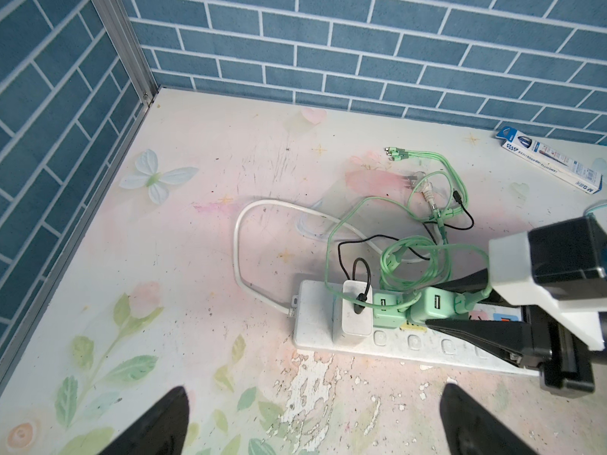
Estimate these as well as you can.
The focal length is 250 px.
The estimated depth of the white adapter at (349, 312) from the camera is 25.2cm.
The estimated depth of the power strip at (415, 344) from the camera is 29.3cm.
The estimated distance from the green adapter at (385, 313) to the white adapter at (349, 312) is 4.3cm.
The scene depth at the green adapter at (385, 313) is 26.5cm.
The distance between the lens and the spot at pixel (195, 30) is 50.9cm.
The spot at pixel (447, 361) sits 28.6cm from the camera.
